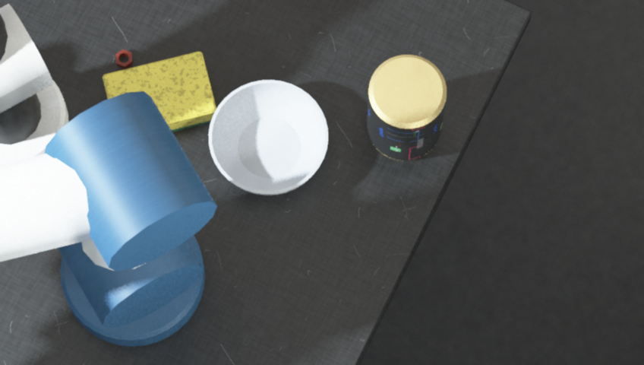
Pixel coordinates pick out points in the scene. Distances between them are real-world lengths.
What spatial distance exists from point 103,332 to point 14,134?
0.211m

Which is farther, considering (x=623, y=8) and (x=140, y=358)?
(x=623, y=8)

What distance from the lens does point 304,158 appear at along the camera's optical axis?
2.100 metres

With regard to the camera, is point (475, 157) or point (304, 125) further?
point (475, 157)

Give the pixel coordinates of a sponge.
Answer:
(170, 89)

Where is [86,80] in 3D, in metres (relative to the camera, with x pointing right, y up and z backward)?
(-0.236, 0.102, -2.133)

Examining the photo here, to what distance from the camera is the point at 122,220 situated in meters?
1.748

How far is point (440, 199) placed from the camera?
6.916 feet

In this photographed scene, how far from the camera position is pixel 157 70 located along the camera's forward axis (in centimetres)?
210.3

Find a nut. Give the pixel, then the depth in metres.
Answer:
(122,54), 2.136 metres

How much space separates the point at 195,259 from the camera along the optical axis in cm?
193.9

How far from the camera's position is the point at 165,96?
2.095 m

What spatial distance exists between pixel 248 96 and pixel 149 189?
0.370m

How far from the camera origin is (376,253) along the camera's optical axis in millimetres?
2080

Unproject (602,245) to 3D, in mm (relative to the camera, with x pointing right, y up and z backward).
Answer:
(357, -81, -2706)

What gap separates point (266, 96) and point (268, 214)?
117mm

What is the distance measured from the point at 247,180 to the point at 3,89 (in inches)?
11.08

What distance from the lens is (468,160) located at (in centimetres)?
273.9
